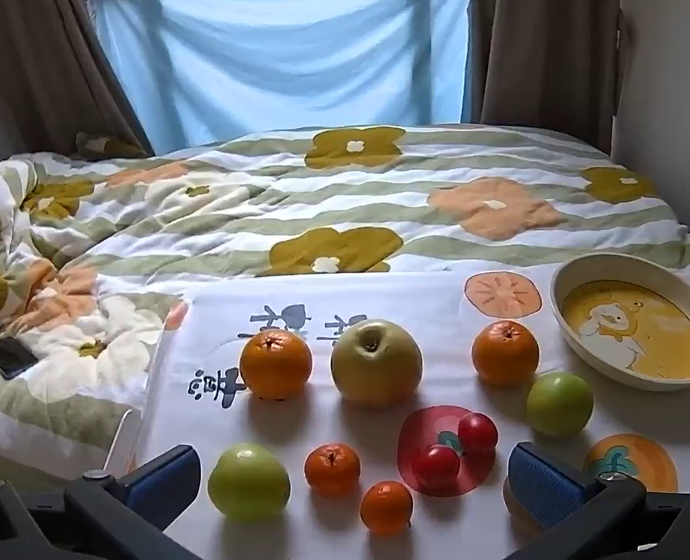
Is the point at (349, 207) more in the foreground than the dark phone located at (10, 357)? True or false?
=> false
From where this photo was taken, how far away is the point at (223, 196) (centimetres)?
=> 115.9
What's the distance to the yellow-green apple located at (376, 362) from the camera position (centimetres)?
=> 36.1
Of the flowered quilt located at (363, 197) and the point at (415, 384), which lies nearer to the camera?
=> point at (415, 384)
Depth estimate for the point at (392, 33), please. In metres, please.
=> 1.554
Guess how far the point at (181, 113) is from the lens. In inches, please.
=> 66.2
